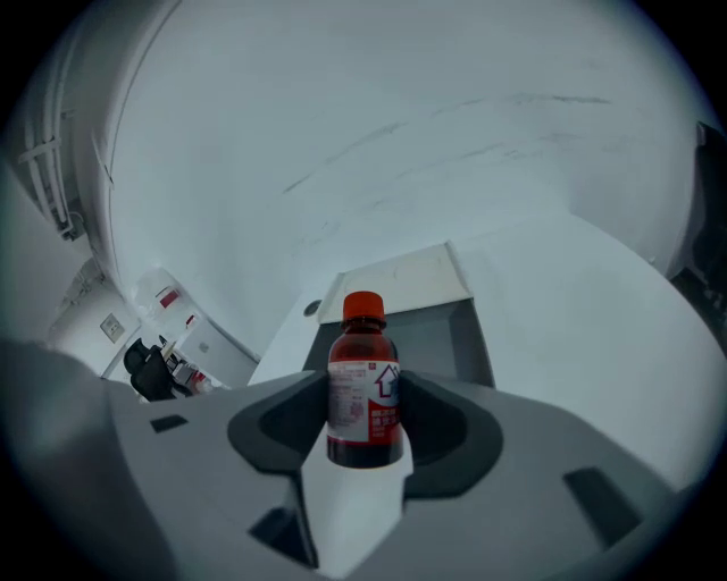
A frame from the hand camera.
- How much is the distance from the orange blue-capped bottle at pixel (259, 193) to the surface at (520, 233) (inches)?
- I don't see the orange blue-capped bottle anywhere in the frame.
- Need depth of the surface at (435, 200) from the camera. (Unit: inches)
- 13.2 in from the camera.
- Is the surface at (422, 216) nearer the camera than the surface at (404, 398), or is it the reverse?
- The surface at (404, 398) sits closer.
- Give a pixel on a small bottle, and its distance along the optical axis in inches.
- (364, 380), 3.4 in
